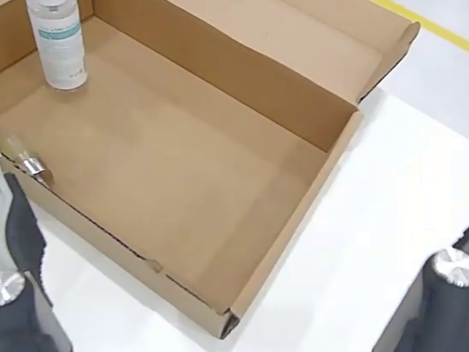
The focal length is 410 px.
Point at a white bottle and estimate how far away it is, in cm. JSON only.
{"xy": [53, 4], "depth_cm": 32.8}
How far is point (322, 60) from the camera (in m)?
0.434
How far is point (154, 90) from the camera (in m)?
0.420
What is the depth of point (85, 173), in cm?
35.0
